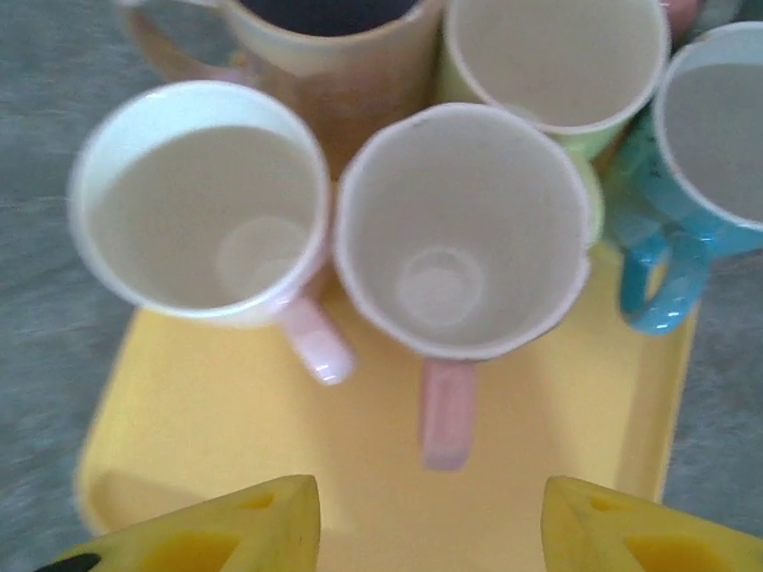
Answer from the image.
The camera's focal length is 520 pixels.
Q1. If a scanner moves across this frame right to left, which of the pink-handled mug at pixel (x=460, y=242) or the white mug at pixel (x=202, y=218) gets scanned earlier? Return JSON.
A1. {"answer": "the pink-handled mug"}

Q2. If the photo is rotated 180 degrees, on which side of the pink-handled mug at pixel (x=460, y=242) does the teal mug at pixel (x=754, y=136) appear, right or left? Return JSON.
A2. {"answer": "left"}

Q3. Would it be wrong to say the white mug at pixel (x=202, y=218) is in the right half of the picture? Return JSON.
A3. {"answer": "yes"}

Q4. If the arm jogs its gripper a bit to the right in the camera image, does that move it toward or away from the teal mug at pixel (x=754, y=136)? Return JSON.
A4. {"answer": "toward"}

